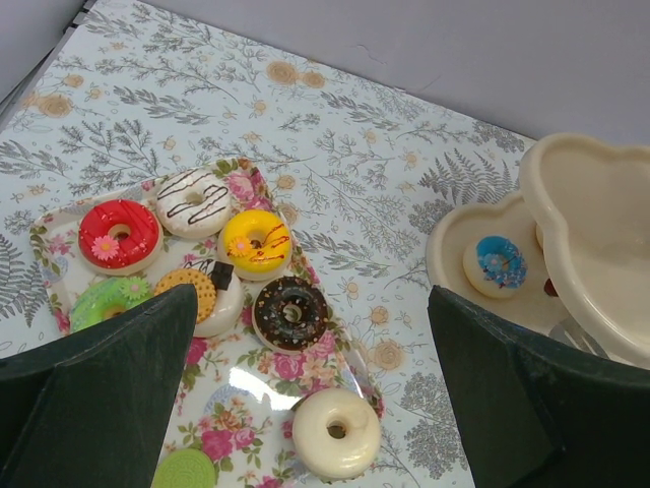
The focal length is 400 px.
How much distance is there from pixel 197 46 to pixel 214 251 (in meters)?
0.277

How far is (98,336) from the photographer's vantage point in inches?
3.64

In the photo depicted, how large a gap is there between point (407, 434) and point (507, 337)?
11.99 inches

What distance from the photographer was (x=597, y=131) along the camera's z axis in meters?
0.542

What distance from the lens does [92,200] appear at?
37.1 cm

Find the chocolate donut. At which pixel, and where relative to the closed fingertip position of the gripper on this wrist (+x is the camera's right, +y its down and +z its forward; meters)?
(291, 311), offset (-0.021, 0.039, 0.206)

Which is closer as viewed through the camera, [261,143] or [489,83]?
[261,143]

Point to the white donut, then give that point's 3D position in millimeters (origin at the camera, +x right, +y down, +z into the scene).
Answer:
(336, 431), at (15, 144, 311)

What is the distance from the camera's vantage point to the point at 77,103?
1.358 ft

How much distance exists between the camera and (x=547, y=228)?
0.313 m

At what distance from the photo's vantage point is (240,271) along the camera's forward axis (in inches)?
14.06

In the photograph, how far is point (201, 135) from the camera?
0.434 metres

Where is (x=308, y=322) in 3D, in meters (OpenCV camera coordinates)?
(-0.008, 0.065, 0.345)

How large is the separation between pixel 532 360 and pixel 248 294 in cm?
31.1

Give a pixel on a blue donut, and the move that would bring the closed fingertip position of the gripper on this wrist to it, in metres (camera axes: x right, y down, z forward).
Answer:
[496, 266], offset (0.188, 0.002, 0.265)

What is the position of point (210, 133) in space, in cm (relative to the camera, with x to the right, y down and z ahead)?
(-11.7, -12.6, 43.8)

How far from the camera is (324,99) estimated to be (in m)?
0.500

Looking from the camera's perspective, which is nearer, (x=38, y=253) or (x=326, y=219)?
(x=38, y=253)

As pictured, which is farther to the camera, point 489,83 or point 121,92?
point 489,83

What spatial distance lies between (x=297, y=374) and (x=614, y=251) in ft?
0.935
